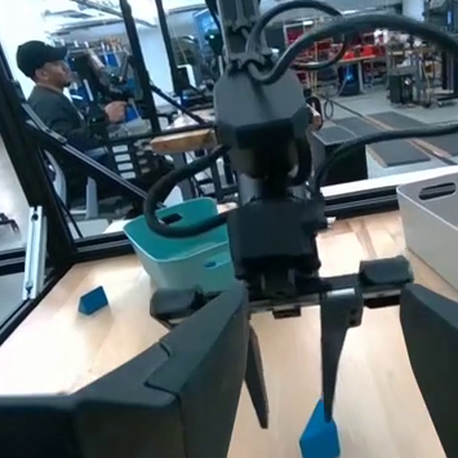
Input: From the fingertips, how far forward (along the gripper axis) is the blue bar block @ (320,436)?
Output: The blue bar block @ (320,436): 121 mm.
